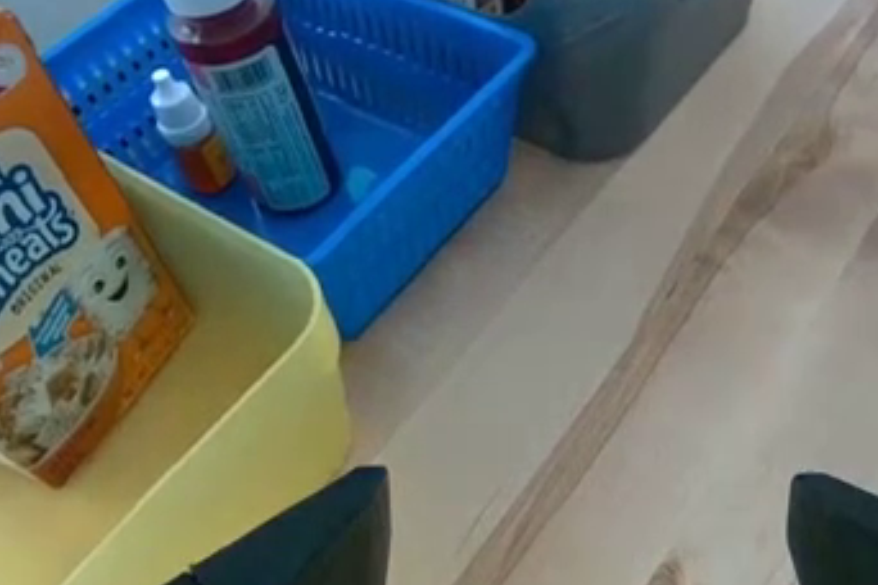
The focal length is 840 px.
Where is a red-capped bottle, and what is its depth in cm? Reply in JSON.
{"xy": [227, 29], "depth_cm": 24.7}
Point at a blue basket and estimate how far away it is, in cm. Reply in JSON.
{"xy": [414, 67], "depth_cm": 29.9}
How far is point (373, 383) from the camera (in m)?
0.27
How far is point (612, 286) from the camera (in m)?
0.28
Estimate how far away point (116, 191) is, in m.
0.23
